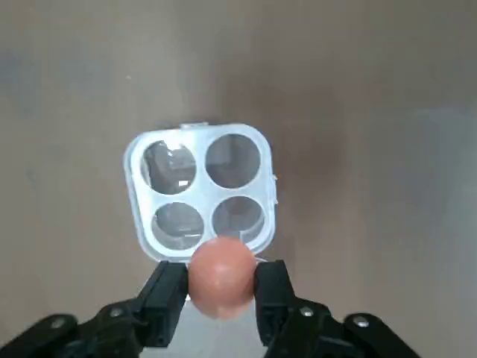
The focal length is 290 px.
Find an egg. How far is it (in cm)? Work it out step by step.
Pixel: (222, 265)
Opposite edges: (217, 318), (225, 236)
Size in the image = √((225 - 217)² + (318 - 236)²) = 82 px
Actual size ≈ 3.6 cm
Depth = focal length × actual size / size in the image = 290 × 3.6 / 82 = 12.7 cm
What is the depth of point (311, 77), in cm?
22.3
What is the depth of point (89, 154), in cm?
22.6
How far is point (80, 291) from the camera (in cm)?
25.6
